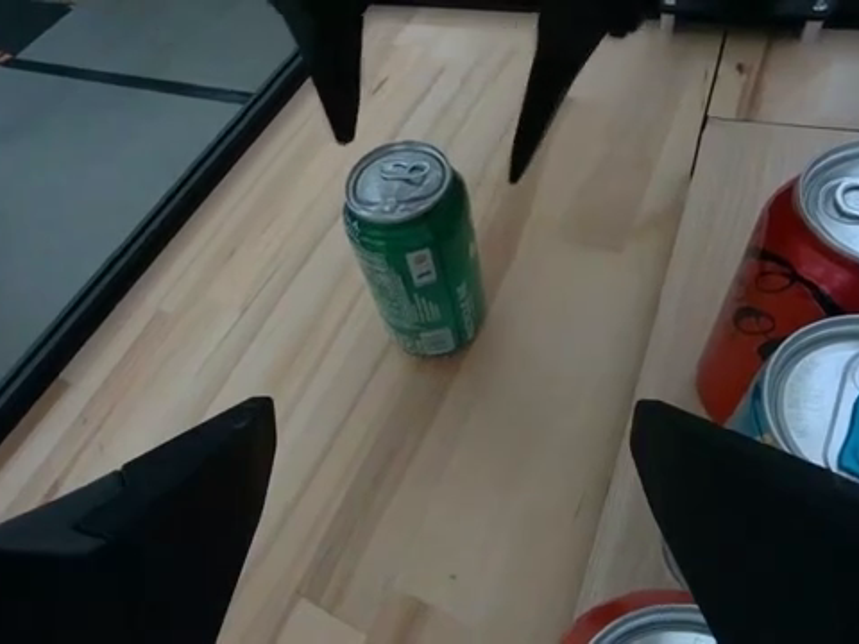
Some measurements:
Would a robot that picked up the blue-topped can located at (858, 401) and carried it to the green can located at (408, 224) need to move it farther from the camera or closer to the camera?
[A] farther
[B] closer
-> A
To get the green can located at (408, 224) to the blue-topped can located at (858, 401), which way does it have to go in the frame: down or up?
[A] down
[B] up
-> A
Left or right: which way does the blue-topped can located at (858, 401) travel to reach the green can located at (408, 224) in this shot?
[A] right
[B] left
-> B
